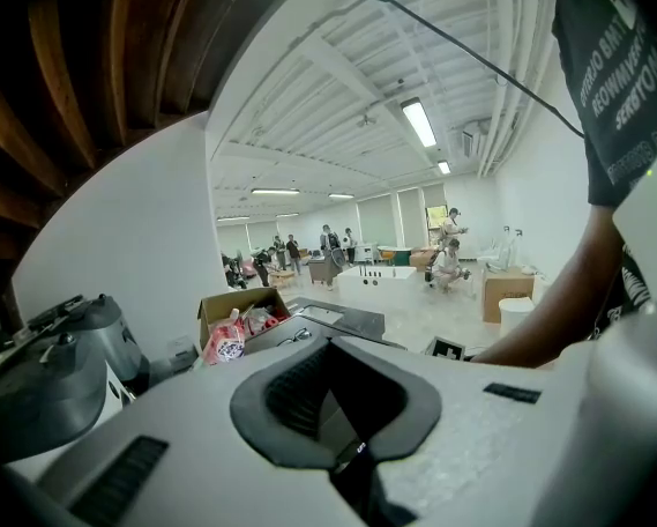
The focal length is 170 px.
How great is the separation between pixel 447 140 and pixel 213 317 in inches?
158.20

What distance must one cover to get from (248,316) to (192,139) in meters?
1.62

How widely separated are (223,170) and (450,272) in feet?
15.42

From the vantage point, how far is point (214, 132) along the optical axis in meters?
1.28

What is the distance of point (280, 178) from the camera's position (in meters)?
3.66

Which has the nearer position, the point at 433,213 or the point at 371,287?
the point at 371,287

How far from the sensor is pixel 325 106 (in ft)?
5.14

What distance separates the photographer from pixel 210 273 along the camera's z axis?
136.3 cm

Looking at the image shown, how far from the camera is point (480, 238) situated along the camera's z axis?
3838 mm

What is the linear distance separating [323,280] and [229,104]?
14.743 feet

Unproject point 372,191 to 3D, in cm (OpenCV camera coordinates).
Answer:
(127.2, -207.6, 471.8)

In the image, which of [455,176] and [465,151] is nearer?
[465,151]

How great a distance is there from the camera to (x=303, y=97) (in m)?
1.36

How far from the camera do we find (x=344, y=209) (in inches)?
197.80

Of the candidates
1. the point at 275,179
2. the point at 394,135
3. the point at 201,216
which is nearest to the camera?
the point at 201,216

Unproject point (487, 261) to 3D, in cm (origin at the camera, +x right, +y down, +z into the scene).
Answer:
(254.6, 0.4, 223.7)

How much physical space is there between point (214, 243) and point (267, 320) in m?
1.04

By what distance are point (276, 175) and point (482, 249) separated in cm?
557.2

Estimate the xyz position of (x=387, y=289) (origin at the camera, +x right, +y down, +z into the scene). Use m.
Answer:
(1.064, 0.476, 3.071)

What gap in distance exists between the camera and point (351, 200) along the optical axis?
16.159 feet

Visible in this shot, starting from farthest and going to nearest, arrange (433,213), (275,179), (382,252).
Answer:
(382,252) → (433,213) → (275,179)

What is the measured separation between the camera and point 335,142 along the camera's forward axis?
2501mm
